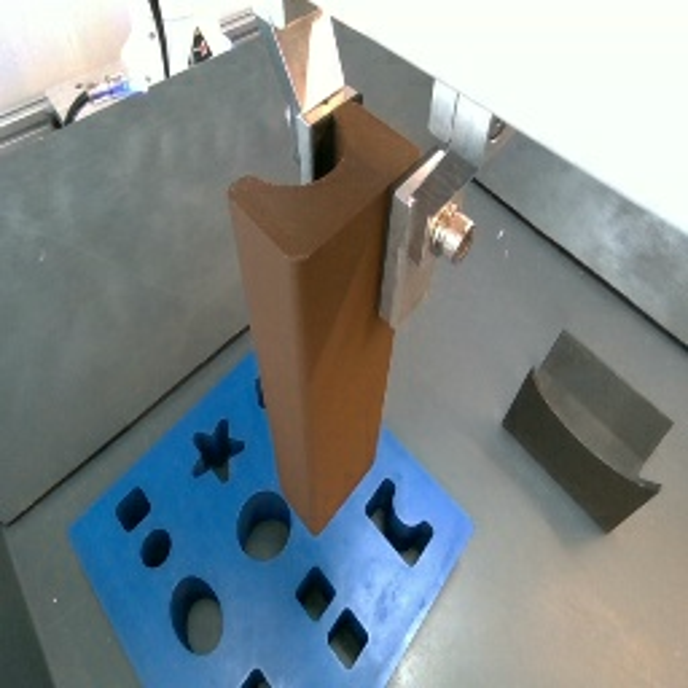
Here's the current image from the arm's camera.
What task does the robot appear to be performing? Inserting a shaped block into a matching hole
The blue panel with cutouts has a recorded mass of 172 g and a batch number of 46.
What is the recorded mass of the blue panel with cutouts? 172 g
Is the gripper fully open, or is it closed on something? Closed on something
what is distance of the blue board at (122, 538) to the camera Approx. 320 millimetres.
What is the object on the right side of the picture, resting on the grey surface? A dark block with a curved cutout
